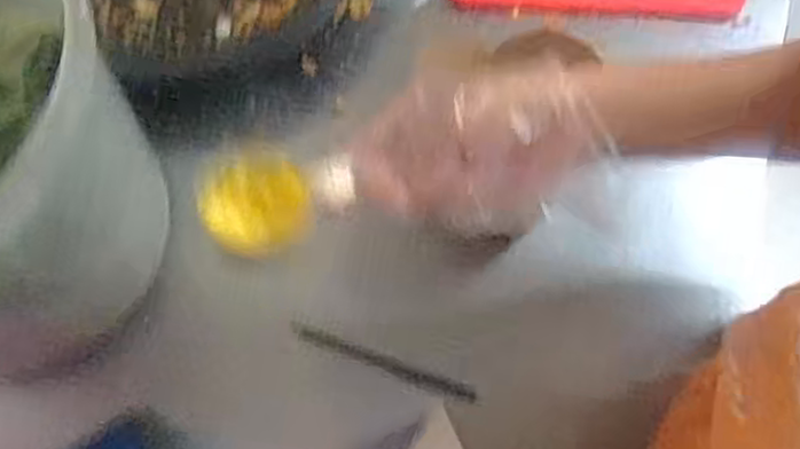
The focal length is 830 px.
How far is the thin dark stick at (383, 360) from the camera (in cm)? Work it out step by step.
Opposite edges: (292, 329), (476, 399)
Physical size ≈ 14.6 cm
Apparent size = √((476 − 292)² + (399 − 329)²) = 197 px
Depth = focal length × physical size / apparent size = 830 × 14.6 / 197 = 61.5 cm
